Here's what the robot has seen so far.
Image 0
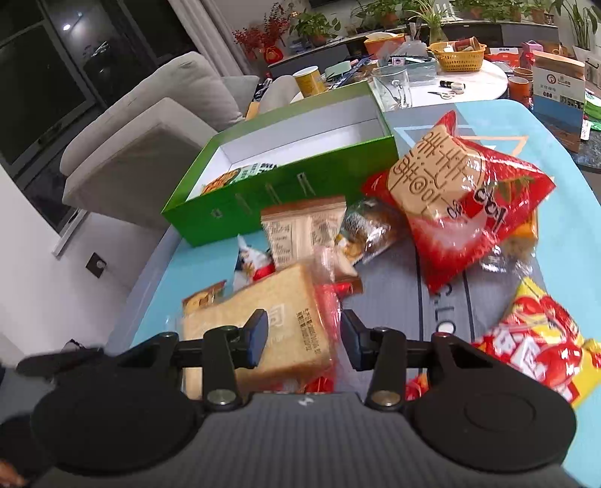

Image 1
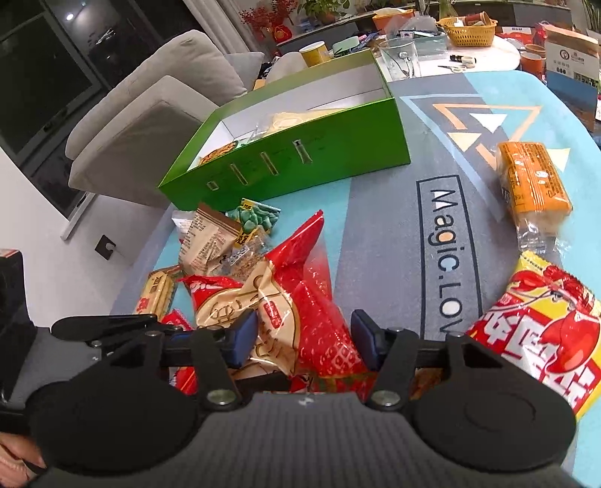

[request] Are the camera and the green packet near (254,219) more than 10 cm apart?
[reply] Yes.
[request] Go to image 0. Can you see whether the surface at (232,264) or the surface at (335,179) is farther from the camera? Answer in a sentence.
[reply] Ranking the surface at (232,264) and the surface at (335,179) by depth, the farther comes out as the surface at (232,264).
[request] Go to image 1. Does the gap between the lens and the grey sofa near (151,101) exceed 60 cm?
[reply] No.
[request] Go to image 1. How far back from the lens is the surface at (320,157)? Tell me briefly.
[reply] The depth of the surface at (320,157) is 24.7 cm.
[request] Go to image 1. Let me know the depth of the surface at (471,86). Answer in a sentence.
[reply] From the look of it, the surface at (471,86) is 27.7 cm from the camera.
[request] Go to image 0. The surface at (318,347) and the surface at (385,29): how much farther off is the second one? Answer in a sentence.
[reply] Taking the surface at (318,347) as the reference, the surface at (385,29) is farther away by 147.1 cm.
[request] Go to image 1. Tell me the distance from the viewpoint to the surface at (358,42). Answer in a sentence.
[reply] From the lens, the surface at (358,42) is about 78.2 cm away.
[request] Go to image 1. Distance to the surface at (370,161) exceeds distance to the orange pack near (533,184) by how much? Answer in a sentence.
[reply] The depth gap between the orange pack near (533,184) and the farther surface at (370,161) is 11.3 cm.
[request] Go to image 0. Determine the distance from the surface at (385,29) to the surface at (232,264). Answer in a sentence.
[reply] The vector from the surface at (385,29) to the surface at (232,264) has a length of 229.2 cm.
